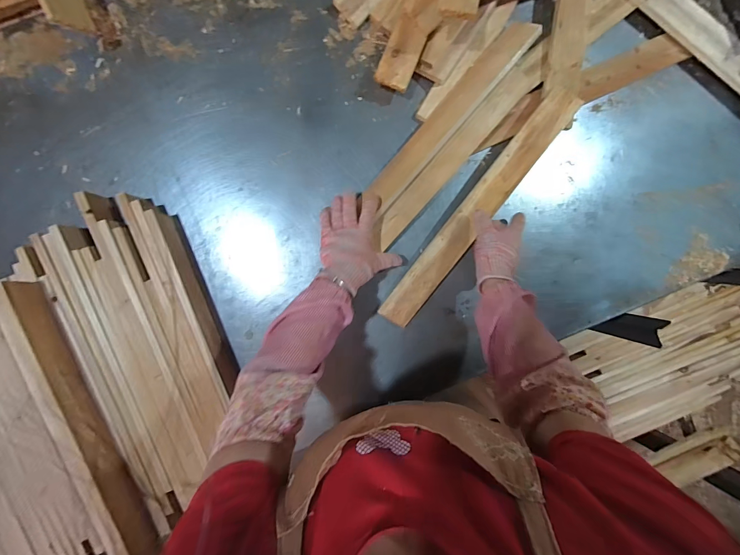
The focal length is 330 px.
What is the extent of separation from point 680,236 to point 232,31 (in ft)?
3.035

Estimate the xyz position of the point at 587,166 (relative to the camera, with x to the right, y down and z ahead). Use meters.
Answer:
(0.420, -0.213, 0.633)

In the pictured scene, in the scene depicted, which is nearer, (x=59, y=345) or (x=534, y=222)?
(x=59, y=345)

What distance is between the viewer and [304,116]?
1.987 ft

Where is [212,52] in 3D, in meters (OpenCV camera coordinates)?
(-0.277, -0.397, 0.579)

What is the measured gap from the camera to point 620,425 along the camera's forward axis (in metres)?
0.846

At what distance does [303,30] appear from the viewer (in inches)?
23.37

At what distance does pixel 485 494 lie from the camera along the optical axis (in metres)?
0.239

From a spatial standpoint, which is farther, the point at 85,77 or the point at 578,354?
the point at 578,354

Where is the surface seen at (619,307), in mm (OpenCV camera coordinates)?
(492, 59, 648)

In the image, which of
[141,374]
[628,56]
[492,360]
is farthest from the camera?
[628,56]

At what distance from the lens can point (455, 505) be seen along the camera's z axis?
234 mm

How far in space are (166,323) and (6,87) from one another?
1.524ft

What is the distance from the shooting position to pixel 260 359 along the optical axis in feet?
1.351

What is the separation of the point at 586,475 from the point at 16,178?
2.791ft

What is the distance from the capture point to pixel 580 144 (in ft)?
2.074

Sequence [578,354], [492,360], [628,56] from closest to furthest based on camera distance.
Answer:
[492,360], [628,56], [578,354]

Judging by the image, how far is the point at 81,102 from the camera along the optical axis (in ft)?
1.836

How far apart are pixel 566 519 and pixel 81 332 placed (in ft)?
2.190

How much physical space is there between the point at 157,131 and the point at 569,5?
0.763 metres

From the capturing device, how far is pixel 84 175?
1.839 ft

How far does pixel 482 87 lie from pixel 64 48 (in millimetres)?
706

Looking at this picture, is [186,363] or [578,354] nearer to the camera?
[186,363]
